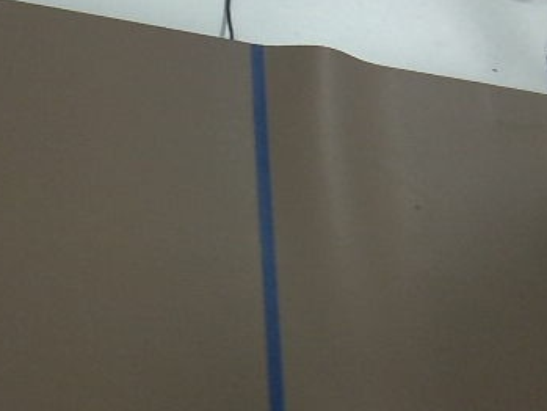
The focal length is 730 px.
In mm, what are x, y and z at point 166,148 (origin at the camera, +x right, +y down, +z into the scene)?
(-71, -38, 479)

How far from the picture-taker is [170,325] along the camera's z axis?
0.440 meters

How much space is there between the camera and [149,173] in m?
0.468

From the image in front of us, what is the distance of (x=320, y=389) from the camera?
463 millimetres

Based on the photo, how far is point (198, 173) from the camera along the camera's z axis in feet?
1.581

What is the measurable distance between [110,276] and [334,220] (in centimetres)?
16.2

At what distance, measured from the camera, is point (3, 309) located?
1.327 feet

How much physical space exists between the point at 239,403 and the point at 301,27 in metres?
0.386

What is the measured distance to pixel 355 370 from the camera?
0.477 meters

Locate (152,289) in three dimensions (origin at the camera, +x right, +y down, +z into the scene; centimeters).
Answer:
(-7.4, 5.2, 44.3)

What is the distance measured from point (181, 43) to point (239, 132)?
7.7 centimetres

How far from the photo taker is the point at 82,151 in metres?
0.456

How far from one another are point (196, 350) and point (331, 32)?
1.249ft

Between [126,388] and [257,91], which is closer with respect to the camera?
[126,388]

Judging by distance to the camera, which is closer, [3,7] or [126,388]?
[126,388]

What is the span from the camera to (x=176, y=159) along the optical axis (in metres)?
0.479

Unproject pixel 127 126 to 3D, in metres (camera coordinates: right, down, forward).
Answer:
(-0.096, -0.052, 0.474)

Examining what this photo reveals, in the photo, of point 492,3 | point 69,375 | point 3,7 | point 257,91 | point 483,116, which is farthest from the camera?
point 492,3

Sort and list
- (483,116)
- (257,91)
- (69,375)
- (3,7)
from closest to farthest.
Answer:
(69,375), (3,7), (257,91), (483,116)

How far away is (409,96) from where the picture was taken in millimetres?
574

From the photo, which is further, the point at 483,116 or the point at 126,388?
the point at 483,116

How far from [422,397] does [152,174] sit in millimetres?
229

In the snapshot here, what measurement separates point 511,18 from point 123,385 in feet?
1.971
